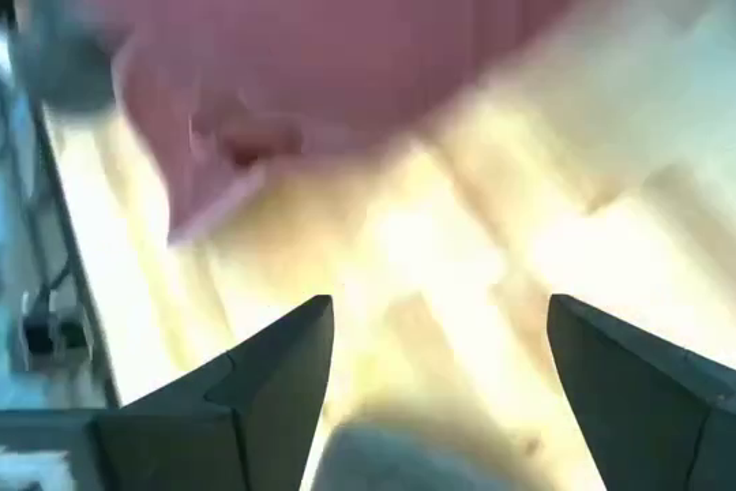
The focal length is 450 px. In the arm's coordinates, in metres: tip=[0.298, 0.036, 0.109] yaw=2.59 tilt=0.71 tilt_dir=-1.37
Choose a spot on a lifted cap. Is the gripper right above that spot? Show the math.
Lifted cap: at (394, 464)
Spot straight below the gripper: (556, 315)
Error right in the image ≈ -0.086 m
Error up in the image ≈ -0.080 m
Image right, in the arm's axes = (cos(yaw), sin(yaw)) = (cos(2.59), sin(2.59)) = (-0.852, 0.524)
Image up, in the arm's axes = (-sin(yaw), cos(yaw)) = (-0.524, -0.852)
Move = error right × image right + error up × image up = -0.086 × (-0.852, 0.524) + (-0.080) × (-0.524, -0.852) = (0.115, 0.023) m
Goal = tip + move = (0.298, 0.036) + (0.115, 0.023) = (0.413, 0.059) m
Distance to move = √(0.115² + 0.023²) = 0.117 m
Lined up (within 0.02 m)? 0.117 ≥ 0.02, so no
